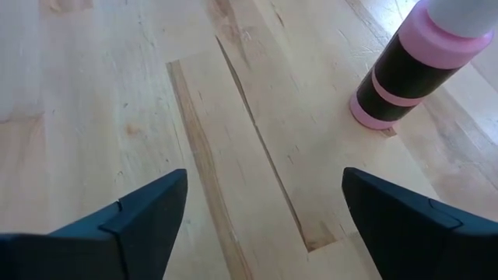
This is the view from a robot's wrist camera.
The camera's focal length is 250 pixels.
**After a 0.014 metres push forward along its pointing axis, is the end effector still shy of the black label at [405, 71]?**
Yes

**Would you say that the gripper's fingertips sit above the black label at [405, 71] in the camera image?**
No.

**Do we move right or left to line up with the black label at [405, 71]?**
The black label at [405, 71]? right.

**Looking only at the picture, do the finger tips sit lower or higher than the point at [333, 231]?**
The finger tips are higher in the picture.

